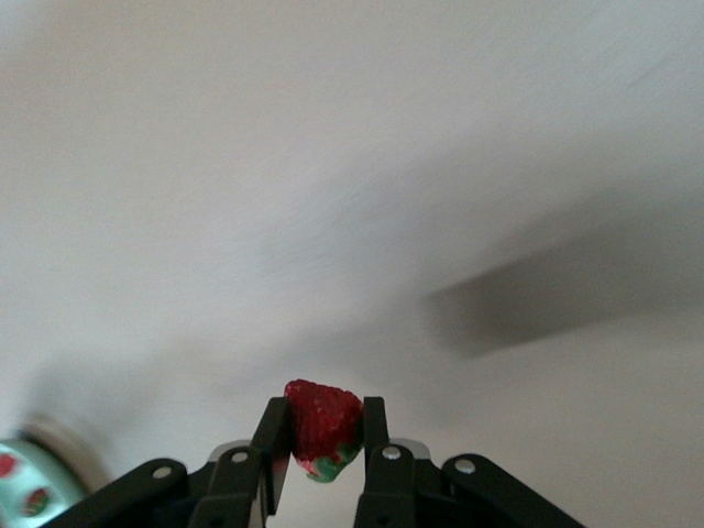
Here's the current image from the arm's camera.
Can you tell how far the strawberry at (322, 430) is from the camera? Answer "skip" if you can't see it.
0.146 m
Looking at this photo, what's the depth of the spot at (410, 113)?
0.177 m
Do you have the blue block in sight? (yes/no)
no
